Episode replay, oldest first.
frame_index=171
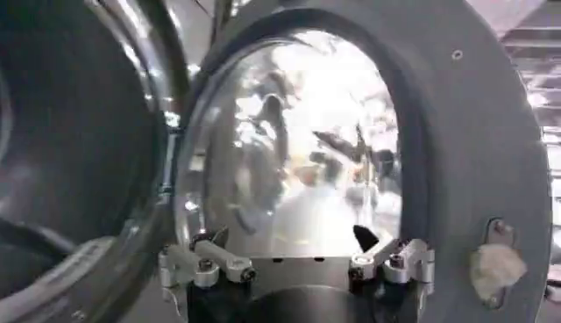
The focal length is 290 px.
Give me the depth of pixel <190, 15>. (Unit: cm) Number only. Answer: 56.0
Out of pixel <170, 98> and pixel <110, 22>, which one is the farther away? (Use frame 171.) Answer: pixel <170, 98>
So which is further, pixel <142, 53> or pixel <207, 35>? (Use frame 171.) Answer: pixel <207, 35>
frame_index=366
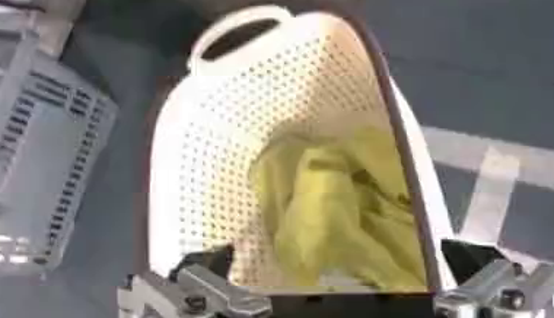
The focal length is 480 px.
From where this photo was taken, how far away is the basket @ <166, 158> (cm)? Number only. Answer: 48.7
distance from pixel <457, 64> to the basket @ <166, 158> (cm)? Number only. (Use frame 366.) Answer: 32.4
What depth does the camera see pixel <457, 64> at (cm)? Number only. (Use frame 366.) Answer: 51.2
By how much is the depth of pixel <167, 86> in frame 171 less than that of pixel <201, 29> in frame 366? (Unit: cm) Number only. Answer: 20.3
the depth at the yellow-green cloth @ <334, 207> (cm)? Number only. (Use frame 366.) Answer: 45.4
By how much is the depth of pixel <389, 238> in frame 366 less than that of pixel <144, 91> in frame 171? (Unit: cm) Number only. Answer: 7.9
